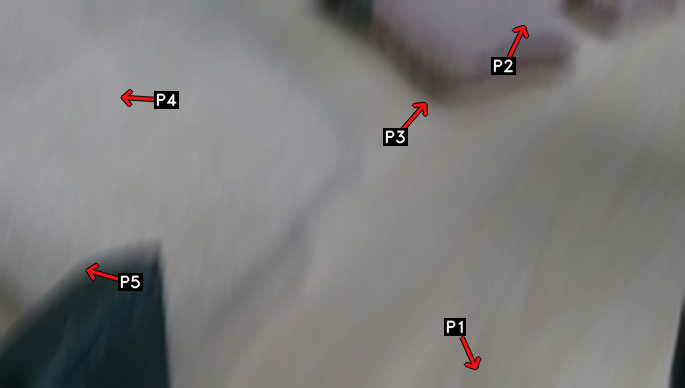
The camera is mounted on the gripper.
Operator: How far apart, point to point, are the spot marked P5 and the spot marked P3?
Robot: 192 millimeters.
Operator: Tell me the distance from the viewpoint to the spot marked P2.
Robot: 277 millimeters.
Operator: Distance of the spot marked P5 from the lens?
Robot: 89 millimeters.
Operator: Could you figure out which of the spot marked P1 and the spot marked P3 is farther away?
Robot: The spot marked P3.
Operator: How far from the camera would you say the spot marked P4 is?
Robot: 130 millimeters.
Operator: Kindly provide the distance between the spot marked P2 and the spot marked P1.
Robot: 149 millimeters.
